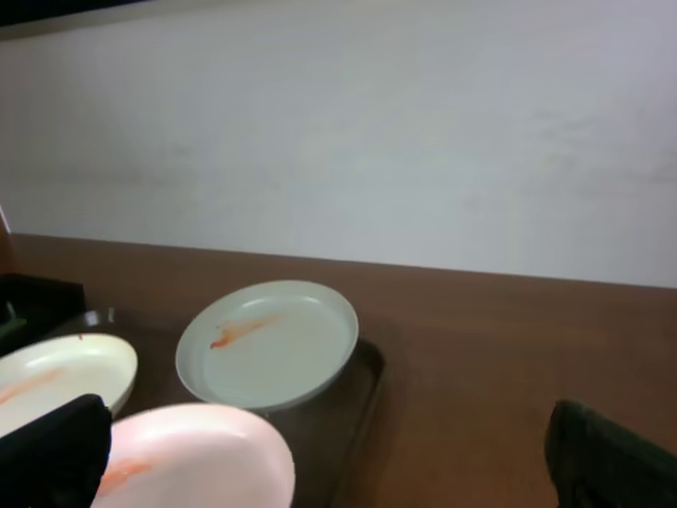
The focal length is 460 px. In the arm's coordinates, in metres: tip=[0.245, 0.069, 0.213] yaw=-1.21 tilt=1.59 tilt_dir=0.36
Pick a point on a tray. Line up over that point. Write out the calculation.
Tray: pixel (358, 388)
Where the gripper would land: below the image
Offset right in the image ≈ 0.007 m
Offset up in the image ≈ 0.273 m
Image right, in the arm's axes = (cos(yaw), sin(yaw)) = (cos(-1.21), sin(-1.21)) = (0.353, -0.936)
Image up, in the arm's axes = (-sin(yaw), cos(yaw)) = (0.936, 0.353)
Move = offset right · image right + offset up · image up = 0.007 · (0.353, -0.936) + 0.273 · (0.936, 0.353) = (0.258, 0.090) m
New position = tip + move = (0.245, 0.069) + (0.258, 0.090) = (0.503, 0.159) m
Length of the move = √(0.258² + 0.090²) = 0.273 m
Lined up before moving (within 0.02 m)? 0.273 ≥ 0.02, so no
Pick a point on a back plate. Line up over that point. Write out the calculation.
Back plate: pixel (270, 343)
Where the gripper would land: below the image
Offset right in the image ≈ -0.085 m
Offset up in the image ≈ 0.341 m
Image right, in the arm's axes = (cos(yaw), sin(yaw)) = (cos(-1.21), sin(-1.21)) = (0.353, -0.936)
Image up, in the arm's axes = (-sin(yaw), cos(yaw)) = (0.936, 0.353)
Move = offset right · image right + offset up · image up = -0.085 · (0.353, -0.936) + 0.341 · (0.936, 0.353) = (0.289, 0.200) m
New position = tip + move = (0.245, 0.069) + (0.289, 0.200) = (0.534, 0.269) m
Length of the move = √(0.289² + 0.200²) = 0.351 m
Lined up before moving (within 0.02 m)? 0.351 ≥ 0.02, so no
